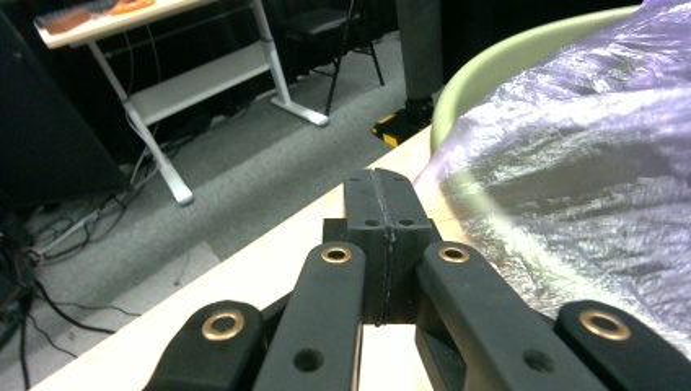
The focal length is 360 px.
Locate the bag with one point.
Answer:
(587, 188)

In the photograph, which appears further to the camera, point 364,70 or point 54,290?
point 364,70

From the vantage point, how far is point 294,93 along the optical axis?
2.181 meters

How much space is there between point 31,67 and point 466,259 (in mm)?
1503

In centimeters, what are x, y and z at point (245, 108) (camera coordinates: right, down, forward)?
(-60.8, -53.0, 214.0)

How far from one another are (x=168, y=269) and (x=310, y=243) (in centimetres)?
111.1

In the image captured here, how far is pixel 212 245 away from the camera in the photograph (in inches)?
52.45

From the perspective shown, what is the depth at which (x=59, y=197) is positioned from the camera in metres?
1.485

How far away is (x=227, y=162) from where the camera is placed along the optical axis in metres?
1.741

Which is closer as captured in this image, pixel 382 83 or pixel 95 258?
pixel 95 258

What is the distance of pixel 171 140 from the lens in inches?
74.99

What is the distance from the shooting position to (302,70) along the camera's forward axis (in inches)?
90.44

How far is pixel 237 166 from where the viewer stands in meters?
1.695

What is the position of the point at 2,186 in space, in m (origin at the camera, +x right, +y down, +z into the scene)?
(-1.377, -0.037, 1.411)

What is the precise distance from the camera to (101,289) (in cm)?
125.4

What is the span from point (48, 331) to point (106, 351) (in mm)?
1181

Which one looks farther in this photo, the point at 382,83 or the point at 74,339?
the point at 382,83

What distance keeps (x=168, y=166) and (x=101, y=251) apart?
1.600 feet
